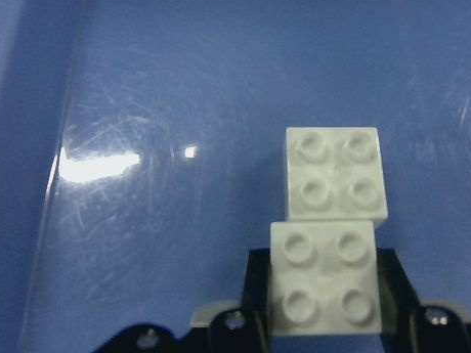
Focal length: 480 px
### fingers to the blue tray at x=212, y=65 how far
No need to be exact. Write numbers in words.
Nine centimetres

